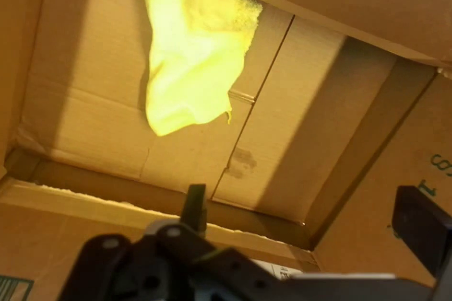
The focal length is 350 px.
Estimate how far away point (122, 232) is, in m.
0.393
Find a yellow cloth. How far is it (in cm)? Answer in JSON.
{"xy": [193, 71], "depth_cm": 41.6}
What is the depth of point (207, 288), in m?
0.091
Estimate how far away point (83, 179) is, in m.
0.463
